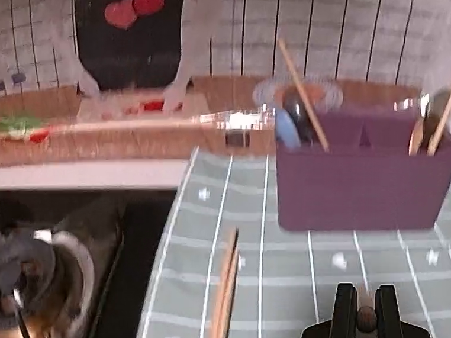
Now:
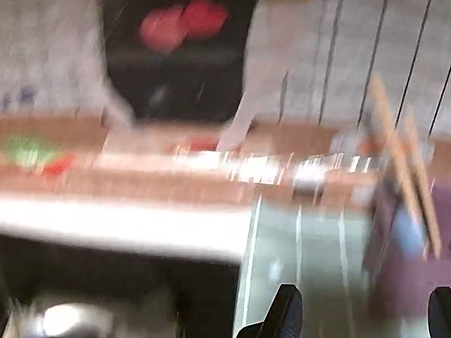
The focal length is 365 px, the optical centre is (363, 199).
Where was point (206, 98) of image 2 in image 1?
[152, 67]
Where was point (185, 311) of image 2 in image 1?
[128, 226]
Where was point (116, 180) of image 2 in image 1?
[87, 140]
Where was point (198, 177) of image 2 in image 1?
[149, 132]
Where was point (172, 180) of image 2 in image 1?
[130, 136]
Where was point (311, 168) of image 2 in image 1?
[238, 117]
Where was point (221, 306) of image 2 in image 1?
[157, 221]
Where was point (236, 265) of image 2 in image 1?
[171, 191]
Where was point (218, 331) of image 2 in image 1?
[151, 238]
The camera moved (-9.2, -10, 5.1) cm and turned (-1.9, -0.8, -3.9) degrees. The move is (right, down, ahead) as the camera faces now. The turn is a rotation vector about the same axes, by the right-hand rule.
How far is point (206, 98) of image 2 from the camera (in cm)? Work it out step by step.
Same point in image 1: (152, 67)
Lens distortion: too large to triangulate
Depth by eye ≈ 33.3 cm
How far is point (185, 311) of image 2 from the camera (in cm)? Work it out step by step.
Same point in image 1: (128, 226)
Lens distortion: too large to triangulate
Depth by eye ≈ 29.3 cm
